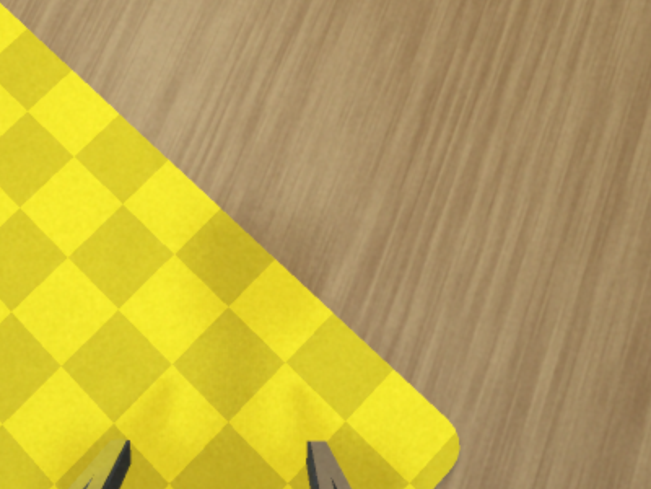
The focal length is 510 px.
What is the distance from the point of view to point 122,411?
20.1cm

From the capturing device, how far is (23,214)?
0.223 meters

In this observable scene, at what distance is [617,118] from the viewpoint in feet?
0.821

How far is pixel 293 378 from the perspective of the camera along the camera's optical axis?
209 millimetres

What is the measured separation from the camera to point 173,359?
20.8 centimetres

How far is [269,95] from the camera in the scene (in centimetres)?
24.7

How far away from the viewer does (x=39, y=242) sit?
0.220 metres

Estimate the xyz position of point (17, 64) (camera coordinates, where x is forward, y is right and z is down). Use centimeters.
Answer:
(24.4, -15.1, -8.7)

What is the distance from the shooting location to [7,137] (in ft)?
0.764

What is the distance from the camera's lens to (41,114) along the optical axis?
237mm

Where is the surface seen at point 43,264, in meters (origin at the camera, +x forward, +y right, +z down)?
(0.217, -0.127, 0.009)
